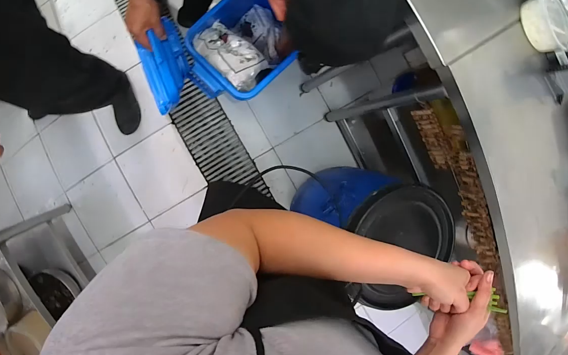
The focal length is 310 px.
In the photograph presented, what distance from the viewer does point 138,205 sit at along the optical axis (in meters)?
1.204

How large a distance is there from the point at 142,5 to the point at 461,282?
716 mm

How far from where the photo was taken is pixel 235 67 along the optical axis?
83.9 centimetres

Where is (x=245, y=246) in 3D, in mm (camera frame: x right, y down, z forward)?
(-36, 65, 284)

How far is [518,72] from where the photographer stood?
0.592 metres

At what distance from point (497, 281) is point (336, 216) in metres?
0.522

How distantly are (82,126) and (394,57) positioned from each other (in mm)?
1526

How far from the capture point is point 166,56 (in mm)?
633

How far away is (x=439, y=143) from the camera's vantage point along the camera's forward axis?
69.6 centimetres

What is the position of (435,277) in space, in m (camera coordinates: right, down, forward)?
(0.167, 0.114, 0.303)

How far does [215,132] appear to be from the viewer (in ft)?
4.161

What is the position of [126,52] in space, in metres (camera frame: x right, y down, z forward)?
(-0.686, -0.526, 1.137)

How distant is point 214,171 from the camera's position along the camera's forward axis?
4.210 ft

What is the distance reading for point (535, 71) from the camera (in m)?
0.566

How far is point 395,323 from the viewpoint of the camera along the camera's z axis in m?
1.581
